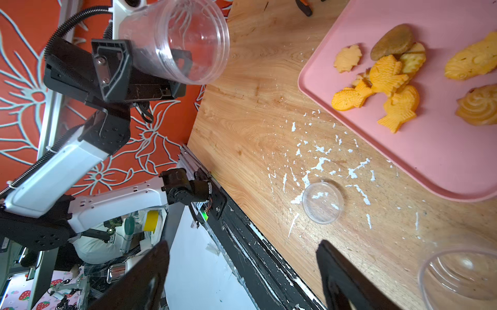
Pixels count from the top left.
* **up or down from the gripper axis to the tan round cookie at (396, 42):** up
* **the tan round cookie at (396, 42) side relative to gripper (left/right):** right
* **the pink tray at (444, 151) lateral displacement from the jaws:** right by 240 mm
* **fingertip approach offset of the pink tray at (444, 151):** 126 mm
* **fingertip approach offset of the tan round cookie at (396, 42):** 224 mm
